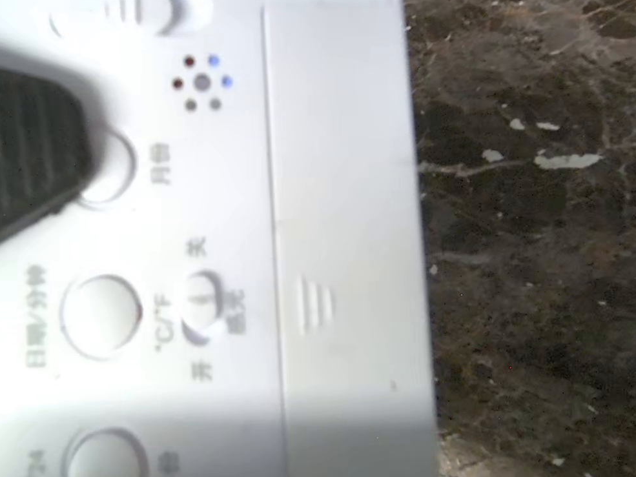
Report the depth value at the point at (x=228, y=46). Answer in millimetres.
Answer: Approximately 67 mm.
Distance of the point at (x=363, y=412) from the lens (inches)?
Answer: Approximately 2.7 in.
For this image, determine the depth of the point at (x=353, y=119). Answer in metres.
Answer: Approximately 0.071 m.
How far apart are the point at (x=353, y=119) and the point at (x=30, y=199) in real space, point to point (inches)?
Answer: Approximately 2.0 in.
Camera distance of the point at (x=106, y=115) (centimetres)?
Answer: Approximately 6.2 cm.
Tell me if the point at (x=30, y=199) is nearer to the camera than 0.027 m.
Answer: No.
